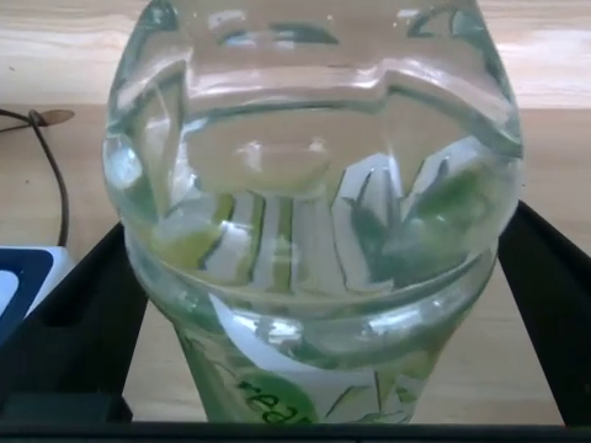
Input: In this picture, how far from the camera is the spot at pixel (x=107, y=277) in centimeters?
Output: About 8.8 centimetres
Input: Give me the depth of the spot at pixel (x=36, y=261). In centimeters, please.
Output: About 18.6 centimetres
Input: How far off is the spot at pixel (x=553, y=330) from whoever took this picture in centimeters?
Output: About 8.9 centimetres
Input: Guess how far the spot at pixel (x=580, y=319) is from the lens. In centimeters, please.
Output: About 8.1 centimetres
